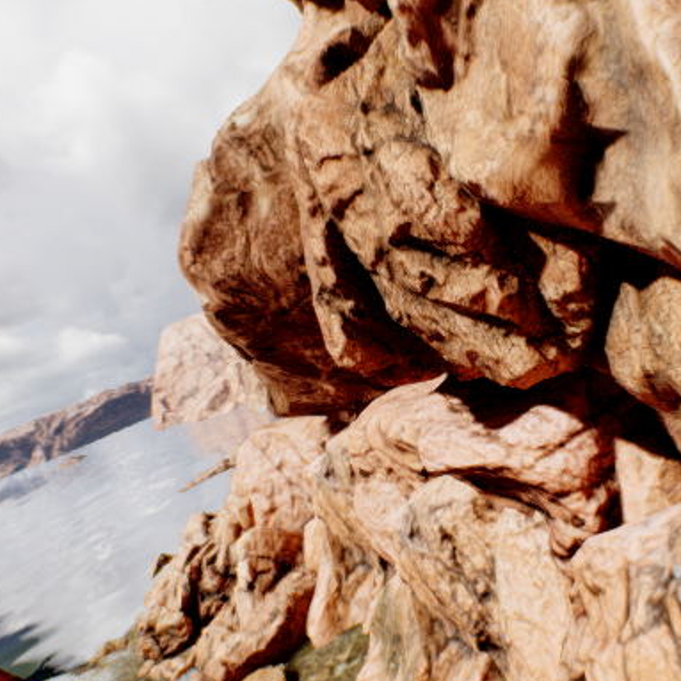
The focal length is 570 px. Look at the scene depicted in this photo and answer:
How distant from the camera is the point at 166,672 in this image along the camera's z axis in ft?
114

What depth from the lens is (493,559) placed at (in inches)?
750

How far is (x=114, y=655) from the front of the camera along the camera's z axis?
1636 inches

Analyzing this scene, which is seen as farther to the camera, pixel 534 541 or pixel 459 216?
pixel 534 541

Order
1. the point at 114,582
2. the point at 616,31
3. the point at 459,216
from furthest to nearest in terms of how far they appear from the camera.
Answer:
the point at 114,582
the point at 459,216
the point at 616,31

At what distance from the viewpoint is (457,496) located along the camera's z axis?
1989cm

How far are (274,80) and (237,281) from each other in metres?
8.69

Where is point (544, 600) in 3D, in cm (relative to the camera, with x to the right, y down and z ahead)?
(659, 832, 1742)

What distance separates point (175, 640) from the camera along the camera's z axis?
120ft

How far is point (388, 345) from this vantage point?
15.4 m

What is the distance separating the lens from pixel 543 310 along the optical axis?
11.2 meters

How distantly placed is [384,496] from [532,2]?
20.5 meters

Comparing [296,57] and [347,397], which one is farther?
[347,397]

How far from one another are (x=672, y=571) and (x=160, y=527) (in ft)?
228

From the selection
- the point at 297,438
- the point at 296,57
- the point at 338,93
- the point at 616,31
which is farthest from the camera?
the point at 297,438

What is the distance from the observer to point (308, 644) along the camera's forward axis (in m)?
31.6

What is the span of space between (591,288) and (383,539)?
1745cm

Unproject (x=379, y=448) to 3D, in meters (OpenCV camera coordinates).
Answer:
(1.79, 4.67, 24.18)

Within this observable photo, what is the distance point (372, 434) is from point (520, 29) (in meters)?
18.6

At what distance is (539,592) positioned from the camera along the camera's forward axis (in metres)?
17.6

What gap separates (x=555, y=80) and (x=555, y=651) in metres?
16.6

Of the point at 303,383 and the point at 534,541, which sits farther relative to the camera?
the point at 303,383

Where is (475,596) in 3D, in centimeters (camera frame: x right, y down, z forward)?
(481, 899, 1936)
